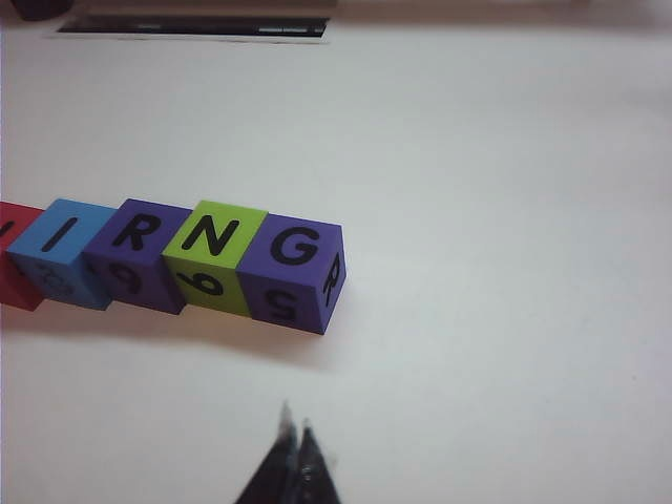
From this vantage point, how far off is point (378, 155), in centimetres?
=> Roughly 42.1 cm.
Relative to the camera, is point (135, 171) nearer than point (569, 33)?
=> yep
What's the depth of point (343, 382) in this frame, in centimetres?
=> Point (343, 382) sits about 27.9 cm away.
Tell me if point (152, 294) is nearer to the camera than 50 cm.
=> yep
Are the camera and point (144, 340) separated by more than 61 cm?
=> nope
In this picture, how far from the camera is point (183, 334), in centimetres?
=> Approximately 30.8 cm.
